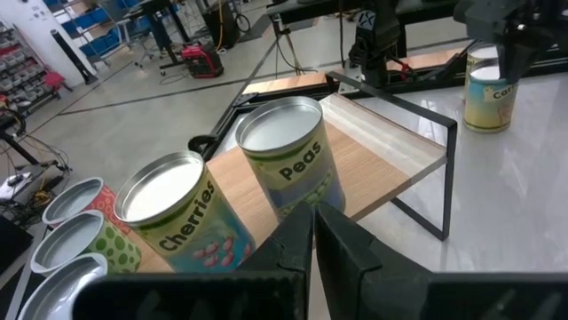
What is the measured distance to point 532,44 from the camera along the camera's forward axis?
0.34 m

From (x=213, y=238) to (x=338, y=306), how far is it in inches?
5.76

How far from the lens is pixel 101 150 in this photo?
3.01 m

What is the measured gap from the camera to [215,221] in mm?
202

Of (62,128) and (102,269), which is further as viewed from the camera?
(62,128)

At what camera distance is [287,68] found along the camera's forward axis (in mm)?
3121

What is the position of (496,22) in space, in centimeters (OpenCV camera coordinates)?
(24.3, -16.2, 32.9)

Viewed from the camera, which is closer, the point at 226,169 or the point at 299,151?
the point at 299,151

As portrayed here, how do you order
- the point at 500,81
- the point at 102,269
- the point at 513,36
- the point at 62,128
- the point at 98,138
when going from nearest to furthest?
the point at 102,269 → the point at 513,36 → the point at 500,81 → the point at 98,138 → the point at 62,128

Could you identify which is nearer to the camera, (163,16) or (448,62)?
(448,62)

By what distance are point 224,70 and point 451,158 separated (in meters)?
3.70

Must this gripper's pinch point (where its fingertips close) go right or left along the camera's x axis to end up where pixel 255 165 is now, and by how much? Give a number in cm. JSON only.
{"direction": "left", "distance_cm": 3.3}

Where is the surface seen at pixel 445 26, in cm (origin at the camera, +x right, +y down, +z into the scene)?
(148.6, -127.7, 266.8)

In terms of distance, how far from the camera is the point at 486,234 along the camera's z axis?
34.9 cm

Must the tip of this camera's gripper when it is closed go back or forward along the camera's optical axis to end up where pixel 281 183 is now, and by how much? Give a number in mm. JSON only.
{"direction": "forward", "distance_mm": 98}

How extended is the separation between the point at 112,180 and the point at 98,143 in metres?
0.94

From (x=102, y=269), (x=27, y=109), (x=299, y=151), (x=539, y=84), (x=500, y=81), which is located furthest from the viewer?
(x=27, y=109)

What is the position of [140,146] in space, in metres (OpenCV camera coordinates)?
(-1.435, -0.161, 2.815)

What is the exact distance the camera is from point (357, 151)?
308 mm

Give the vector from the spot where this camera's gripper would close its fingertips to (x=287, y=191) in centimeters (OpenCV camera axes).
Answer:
(-0.9, 0.2, 10.3)

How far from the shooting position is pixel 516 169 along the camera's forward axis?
40.3 centimetres

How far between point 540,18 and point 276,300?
0.44 m

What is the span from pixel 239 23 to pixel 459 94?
4.93 m

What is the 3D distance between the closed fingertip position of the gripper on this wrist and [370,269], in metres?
0.05

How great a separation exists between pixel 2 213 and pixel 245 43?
3.40 meters

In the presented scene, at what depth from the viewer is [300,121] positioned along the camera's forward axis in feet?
0.67

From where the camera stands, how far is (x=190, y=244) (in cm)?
19.4
